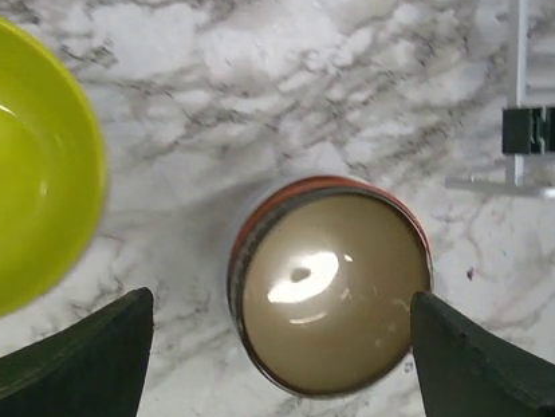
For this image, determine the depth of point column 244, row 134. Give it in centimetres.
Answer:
34 centimetres from the camera.
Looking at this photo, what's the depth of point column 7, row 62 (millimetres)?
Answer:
208 millimetres, roughly.
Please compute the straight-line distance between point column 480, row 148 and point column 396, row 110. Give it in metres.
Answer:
The distance is about 0.08 metres.
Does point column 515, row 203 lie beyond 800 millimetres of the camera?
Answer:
No
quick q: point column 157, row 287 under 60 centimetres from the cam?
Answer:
Yes
